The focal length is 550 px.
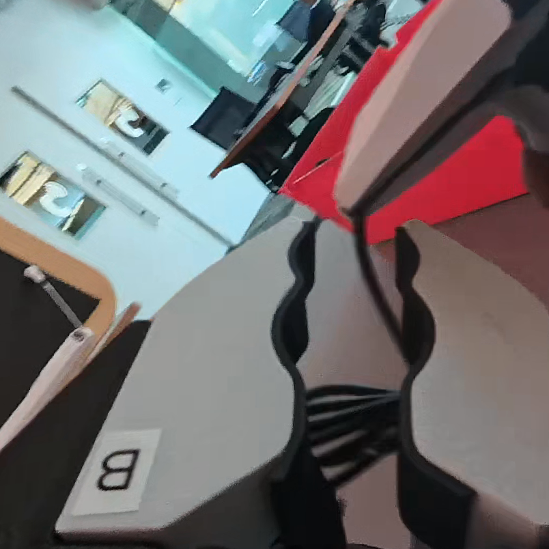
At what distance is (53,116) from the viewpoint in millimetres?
5315

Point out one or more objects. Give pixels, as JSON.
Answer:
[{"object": "black cable", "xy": [376, 292]}]

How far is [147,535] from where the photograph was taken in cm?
6.8

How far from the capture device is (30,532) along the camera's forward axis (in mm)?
70

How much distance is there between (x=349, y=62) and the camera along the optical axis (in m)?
3.368

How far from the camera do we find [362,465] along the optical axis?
0.996 ft

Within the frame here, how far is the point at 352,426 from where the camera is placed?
32.8 centimetres

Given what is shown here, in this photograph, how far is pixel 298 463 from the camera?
79 mm
